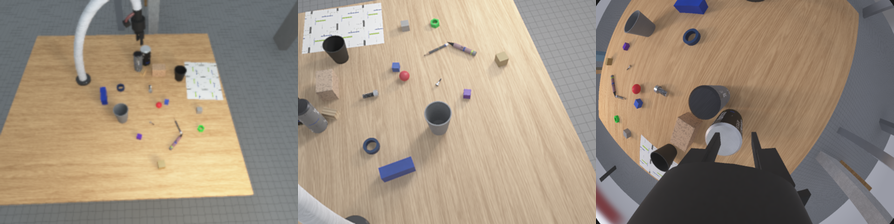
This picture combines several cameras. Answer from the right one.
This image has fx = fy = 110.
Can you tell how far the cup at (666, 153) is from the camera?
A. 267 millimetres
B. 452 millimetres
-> A
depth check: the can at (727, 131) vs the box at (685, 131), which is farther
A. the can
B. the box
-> B
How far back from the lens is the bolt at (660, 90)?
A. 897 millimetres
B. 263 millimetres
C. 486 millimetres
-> B
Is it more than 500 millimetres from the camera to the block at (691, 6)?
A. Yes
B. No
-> B
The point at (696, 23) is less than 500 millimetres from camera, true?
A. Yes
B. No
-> A
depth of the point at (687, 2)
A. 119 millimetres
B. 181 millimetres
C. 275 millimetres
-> B
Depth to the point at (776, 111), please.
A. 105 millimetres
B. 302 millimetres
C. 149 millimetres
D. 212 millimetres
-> B
